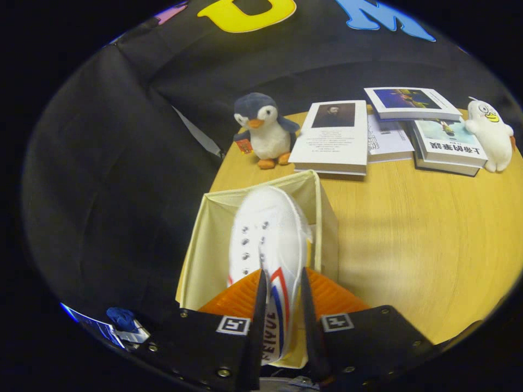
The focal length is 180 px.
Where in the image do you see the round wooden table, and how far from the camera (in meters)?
(418, 240), 0.218 meters

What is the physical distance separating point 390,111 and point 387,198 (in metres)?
0.227

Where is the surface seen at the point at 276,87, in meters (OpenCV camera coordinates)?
(0.047, -0.502, 0.592)

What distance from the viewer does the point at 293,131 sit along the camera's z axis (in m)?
0.410

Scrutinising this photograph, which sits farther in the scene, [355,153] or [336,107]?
[336,107]

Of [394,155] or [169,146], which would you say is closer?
[394,155]

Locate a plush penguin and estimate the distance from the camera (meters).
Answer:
[263,131], 0.416 meters

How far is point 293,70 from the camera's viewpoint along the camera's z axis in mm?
500

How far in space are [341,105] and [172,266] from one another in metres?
1.054

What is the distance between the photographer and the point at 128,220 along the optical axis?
62.4 centimetres

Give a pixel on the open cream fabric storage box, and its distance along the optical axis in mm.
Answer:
[200, 256], 266 mm

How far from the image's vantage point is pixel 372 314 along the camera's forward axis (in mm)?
54

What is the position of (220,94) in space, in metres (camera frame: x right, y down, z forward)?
(-0.199, -0.530, 0.678)

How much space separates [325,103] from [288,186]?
1.387 ft

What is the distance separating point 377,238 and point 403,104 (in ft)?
1.180

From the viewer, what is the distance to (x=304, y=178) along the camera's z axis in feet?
0.712

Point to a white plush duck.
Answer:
(492, 132)

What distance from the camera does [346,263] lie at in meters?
0.279

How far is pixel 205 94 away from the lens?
0.689m

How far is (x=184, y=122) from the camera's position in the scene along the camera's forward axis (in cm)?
84.1

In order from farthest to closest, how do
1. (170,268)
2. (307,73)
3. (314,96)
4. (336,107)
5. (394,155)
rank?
(170,268)
(314,96)
(307,73)
(336,107)
(394,155)

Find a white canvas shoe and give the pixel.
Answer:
[268, 240]
